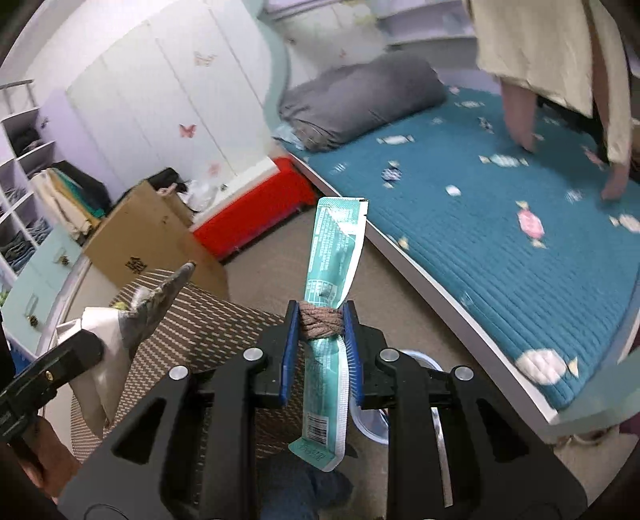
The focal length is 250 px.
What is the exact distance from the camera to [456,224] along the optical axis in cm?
54.8

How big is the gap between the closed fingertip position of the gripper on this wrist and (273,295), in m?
1.182

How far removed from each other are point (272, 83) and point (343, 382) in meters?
1.759

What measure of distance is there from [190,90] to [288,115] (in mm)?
719

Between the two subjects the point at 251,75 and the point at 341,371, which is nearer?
the point at 341,371

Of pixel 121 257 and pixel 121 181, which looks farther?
pixel 121 181

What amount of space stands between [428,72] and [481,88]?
0.423 meters

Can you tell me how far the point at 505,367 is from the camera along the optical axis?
1.043ft

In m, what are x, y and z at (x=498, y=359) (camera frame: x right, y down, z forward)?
(0.329, 0.210, 0.334)

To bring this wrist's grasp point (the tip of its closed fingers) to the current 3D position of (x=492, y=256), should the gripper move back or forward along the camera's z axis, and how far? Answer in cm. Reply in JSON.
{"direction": "forward", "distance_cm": 31.4}

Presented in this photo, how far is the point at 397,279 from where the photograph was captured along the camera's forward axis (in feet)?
3.347

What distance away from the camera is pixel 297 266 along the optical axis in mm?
1336

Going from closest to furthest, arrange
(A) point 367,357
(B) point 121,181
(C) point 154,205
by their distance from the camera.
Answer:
1. (A) point 367,357
2. (C) point 154,205
3. (B) point 121,181

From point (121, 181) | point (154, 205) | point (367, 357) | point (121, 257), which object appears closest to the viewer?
point (367, 357)

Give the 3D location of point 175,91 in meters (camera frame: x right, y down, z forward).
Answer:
(-0.957, -1.018, 1.164)

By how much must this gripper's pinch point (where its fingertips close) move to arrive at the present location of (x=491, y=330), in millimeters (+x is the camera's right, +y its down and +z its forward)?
(313, 120, 230)

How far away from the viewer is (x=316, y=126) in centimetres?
106.6

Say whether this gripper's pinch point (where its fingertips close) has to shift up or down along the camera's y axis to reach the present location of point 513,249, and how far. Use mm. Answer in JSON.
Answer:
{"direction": "up", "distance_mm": 31}

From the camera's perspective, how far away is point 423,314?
2.834 ft

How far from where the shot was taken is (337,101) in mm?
1051

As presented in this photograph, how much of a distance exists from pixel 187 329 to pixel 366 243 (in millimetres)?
1051

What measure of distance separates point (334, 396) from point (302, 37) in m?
1.906

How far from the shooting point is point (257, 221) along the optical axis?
1.531m

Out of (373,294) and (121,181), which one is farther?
(121,181)

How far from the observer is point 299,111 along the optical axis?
1.176 metres

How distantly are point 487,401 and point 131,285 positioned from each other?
657 millimetres

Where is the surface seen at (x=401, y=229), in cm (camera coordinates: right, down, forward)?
(21.0, -4.6, 62.5)
